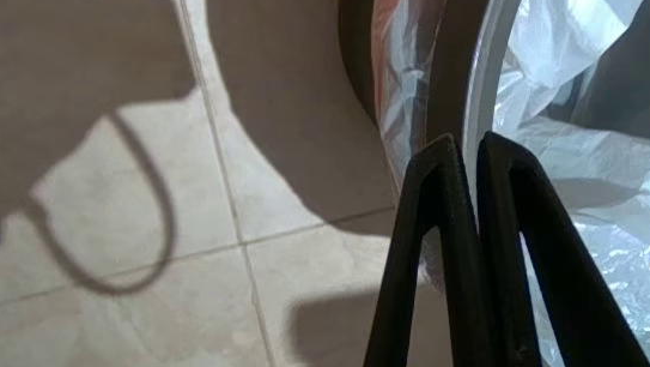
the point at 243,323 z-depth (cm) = 53.8
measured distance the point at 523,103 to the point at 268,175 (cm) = 30.6
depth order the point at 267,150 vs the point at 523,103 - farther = point at 267,150
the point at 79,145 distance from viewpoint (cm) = 48.6
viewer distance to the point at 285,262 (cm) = 53.0
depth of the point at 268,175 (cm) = 51.2
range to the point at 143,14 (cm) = 47.4
